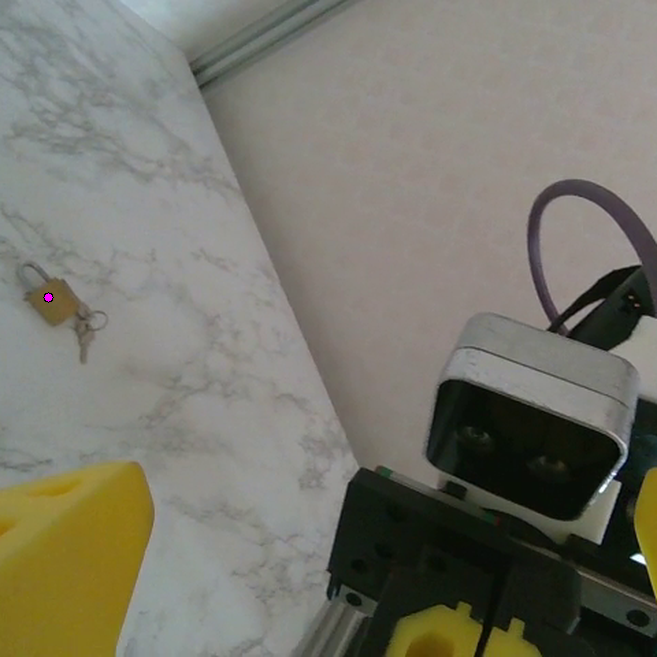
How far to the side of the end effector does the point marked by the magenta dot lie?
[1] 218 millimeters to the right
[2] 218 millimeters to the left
[2]

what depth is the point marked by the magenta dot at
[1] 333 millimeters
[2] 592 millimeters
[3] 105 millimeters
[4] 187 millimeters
[1]

